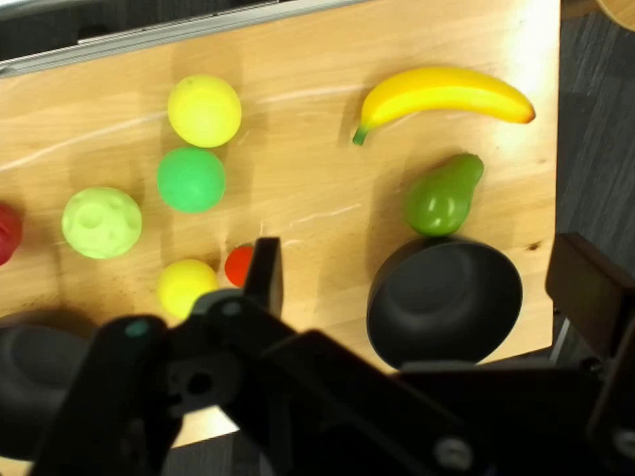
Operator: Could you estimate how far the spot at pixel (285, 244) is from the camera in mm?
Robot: 520 mm.
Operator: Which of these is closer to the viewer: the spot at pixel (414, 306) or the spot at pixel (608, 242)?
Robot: The spot at pixel (414, 306).
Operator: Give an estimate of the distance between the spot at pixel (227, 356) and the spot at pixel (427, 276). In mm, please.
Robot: 465 mm.
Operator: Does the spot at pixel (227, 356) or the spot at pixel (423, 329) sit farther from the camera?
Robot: The spot at pixel (423, 329).
